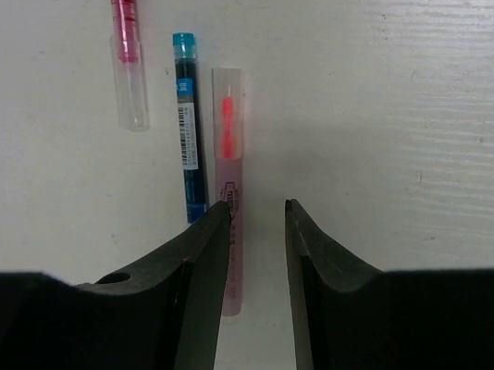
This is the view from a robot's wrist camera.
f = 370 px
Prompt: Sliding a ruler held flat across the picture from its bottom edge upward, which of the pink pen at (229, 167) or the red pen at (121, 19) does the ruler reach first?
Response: the pink pen

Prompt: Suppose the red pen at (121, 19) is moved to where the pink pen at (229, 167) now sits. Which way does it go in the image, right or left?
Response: right

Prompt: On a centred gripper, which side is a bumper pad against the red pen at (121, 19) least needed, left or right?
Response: right

